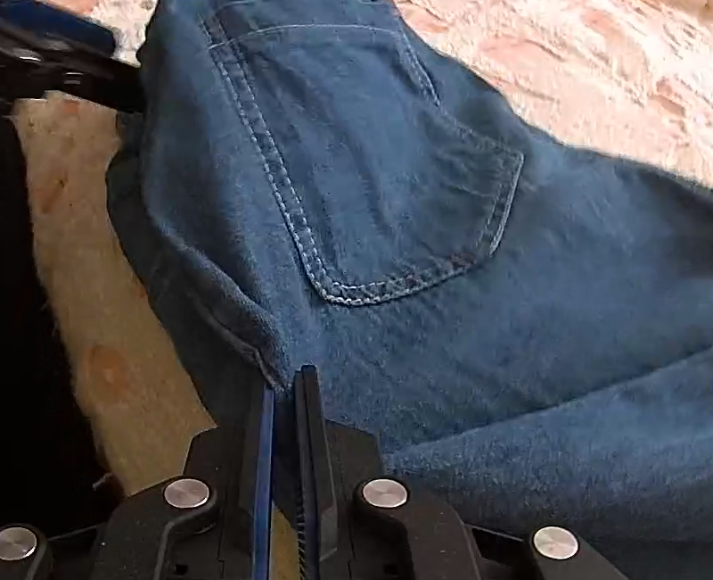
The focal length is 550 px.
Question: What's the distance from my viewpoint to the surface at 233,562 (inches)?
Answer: 2.7 in

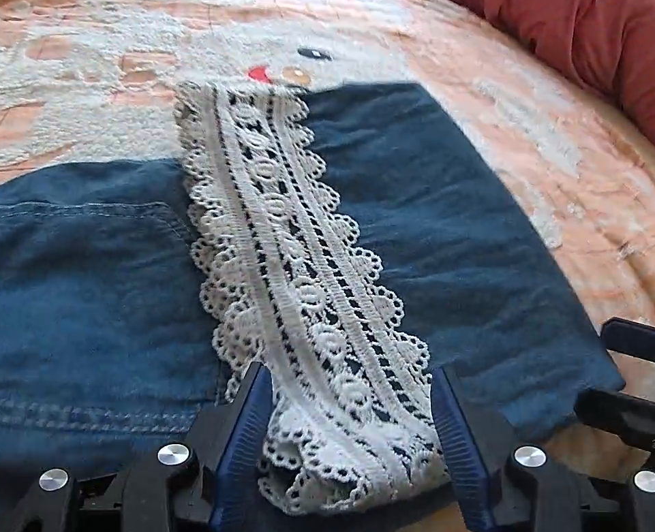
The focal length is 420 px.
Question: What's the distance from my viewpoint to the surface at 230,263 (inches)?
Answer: 5.7 in

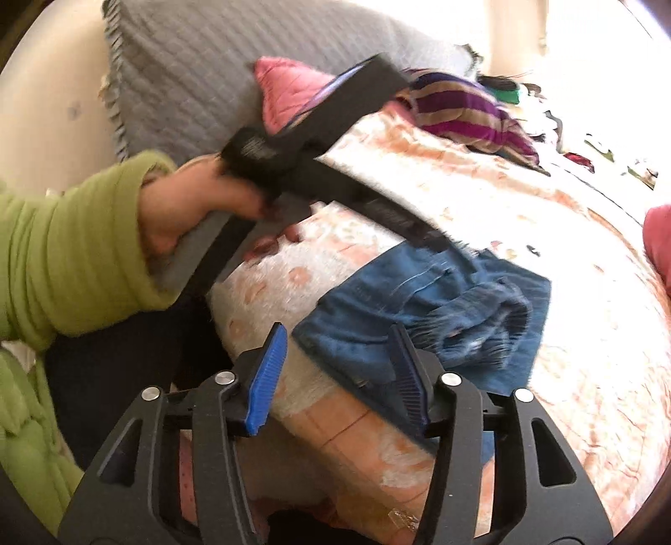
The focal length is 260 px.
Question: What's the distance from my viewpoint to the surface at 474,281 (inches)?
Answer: 8.5 in

